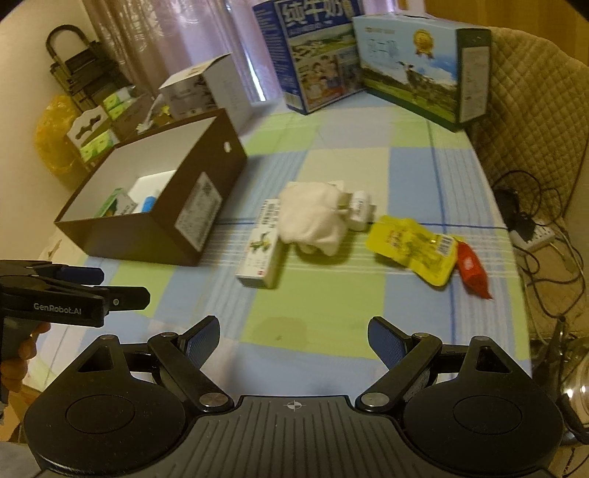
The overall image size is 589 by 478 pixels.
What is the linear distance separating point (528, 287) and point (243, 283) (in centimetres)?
66.9

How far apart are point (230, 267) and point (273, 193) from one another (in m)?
0.142

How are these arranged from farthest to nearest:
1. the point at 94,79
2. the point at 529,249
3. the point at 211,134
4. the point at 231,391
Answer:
the point at 94,79, the point at 529,249, the point at 211,134, the point at 231,391

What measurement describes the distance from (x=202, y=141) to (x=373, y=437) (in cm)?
41.4

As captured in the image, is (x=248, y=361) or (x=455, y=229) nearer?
(x=248, y=361)

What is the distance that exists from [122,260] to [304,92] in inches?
19.86

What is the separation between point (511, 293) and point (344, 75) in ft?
1.860

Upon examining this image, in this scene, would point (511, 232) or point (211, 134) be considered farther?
point (511, 232)

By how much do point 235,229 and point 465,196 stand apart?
340mm

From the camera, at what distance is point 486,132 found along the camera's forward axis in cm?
50.4

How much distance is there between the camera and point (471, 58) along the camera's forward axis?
30.1cm

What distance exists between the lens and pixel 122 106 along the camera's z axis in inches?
46.55

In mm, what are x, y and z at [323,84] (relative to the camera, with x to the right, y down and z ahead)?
(64, -384, 532)

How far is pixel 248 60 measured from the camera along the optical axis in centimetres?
127.6

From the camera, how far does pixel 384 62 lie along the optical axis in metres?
0.455

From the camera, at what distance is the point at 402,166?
39.5cm

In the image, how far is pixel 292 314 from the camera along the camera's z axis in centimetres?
29.9

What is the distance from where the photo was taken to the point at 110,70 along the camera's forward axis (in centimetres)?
136.3

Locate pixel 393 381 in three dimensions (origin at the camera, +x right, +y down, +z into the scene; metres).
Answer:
(0.026, 0.034, 0.065)

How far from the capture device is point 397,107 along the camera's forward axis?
1.661 ft

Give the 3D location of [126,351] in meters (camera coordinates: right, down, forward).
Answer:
(-0.057, 0.033, 0.078)

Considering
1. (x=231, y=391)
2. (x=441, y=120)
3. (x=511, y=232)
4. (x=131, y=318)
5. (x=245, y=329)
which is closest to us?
(x=231, y=391)
